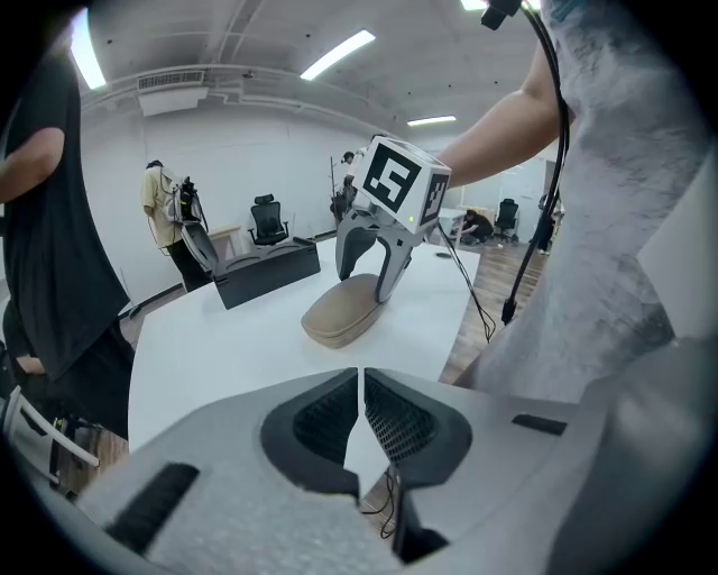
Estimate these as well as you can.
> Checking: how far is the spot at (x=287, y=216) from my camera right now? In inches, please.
126.8 in
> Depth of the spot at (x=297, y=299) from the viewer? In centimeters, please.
32.7 cm
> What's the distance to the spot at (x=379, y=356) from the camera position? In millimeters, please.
203 mm
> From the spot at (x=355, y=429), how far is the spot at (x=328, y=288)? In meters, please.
0.274 m
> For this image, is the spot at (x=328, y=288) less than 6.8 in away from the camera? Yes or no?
No
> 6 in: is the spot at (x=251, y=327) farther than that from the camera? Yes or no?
Yes
